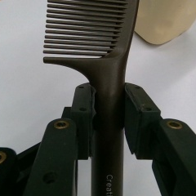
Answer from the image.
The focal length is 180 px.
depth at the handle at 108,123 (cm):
10
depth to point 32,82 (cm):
20
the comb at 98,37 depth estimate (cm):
10
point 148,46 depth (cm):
24
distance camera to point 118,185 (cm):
10
